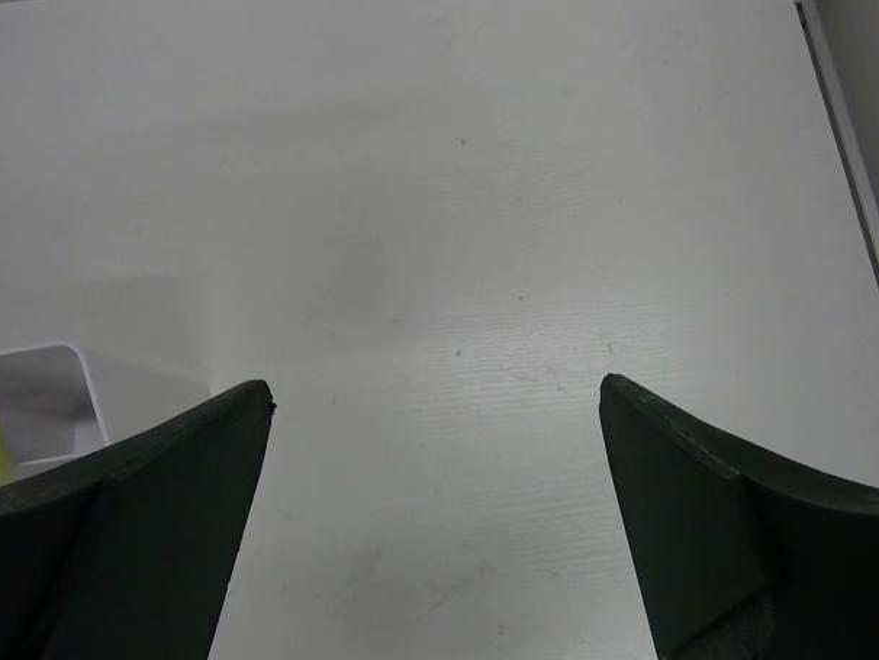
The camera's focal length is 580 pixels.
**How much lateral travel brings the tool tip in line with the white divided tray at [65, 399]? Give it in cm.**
left by 23.1 centimetres

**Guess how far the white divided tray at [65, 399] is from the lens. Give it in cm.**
34.6 centimetres

